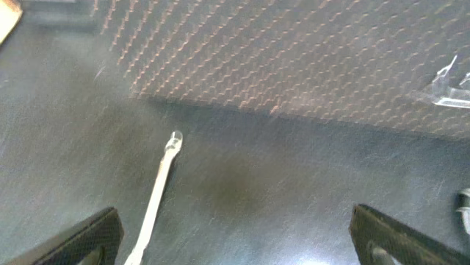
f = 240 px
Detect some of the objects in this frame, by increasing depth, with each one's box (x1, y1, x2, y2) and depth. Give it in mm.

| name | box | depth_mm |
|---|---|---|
| clear plastic piece | [410, 55, 470, 108] | 287 |
| white plastic stick | [125, 131, 183, 265] | 384 |

